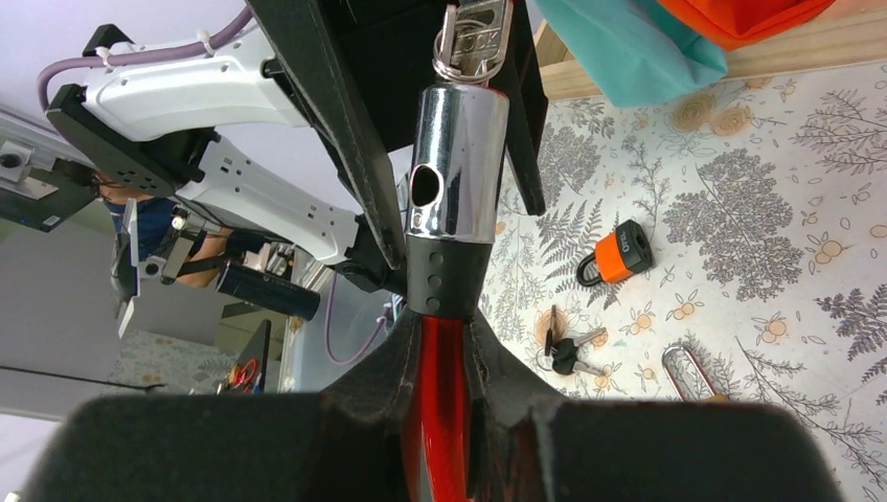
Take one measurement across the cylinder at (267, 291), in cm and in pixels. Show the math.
Actual size ≈ 21.2 cm
Edges: (219, 275), (316, 308)
Size in the image = √((316 - 219)² + (308 - 275)²) = 102 px
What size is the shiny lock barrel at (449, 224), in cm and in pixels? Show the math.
Actual size ≈ 5.9 cm
Edges: (440, 317), (465, 85)
Size in the image = √((465 - 440)² + (317 - 85)²) = 233 px
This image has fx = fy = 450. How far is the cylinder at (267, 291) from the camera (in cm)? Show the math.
Distance = focal length · actual size / size in the image = 450 · 21.2 / 102 = 93.5 cm
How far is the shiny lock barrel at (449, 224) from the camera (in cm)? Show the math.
Distance = focal length · actual size / size in the image = 450 · 5.9 / 233 = 11.4 cm
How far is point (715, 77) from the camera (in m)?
0.353
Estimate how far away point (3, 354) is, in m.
1.867
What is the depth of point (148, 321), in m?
2.145
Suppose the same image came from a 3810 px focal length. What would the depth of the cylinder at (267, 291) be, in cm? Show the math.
Distance = focal length · actual size / size in the image = 3810 · 21.2 / 102 = 791.9 cm
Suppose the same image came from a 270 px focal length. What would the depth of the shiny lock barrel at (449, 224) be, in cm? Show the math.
Distance = focal length · actual size / size in the image = 270 · 5.9 / 233 = 6.8 cm
